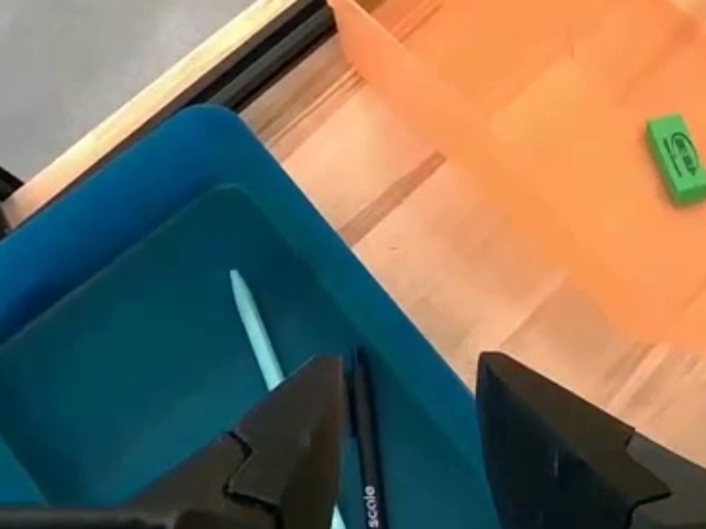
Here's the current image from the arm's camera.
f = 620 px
deeper of the surface at (14, 33) and the surface at (634, 322): The surface at (14, 33)
the surface at (154, 64) depth (from camera): 128 cm
distance between the surface at (634, 322) and the surface at (71, 464): 28 cm
measured depth of the surface at (71, 464): 29 cm
the surface at (614, 388) depth estimate: 31 cm
the surface at (463, 328) range from camera: 31 cm
measured depth of the surface at (217, 100): 33 cm
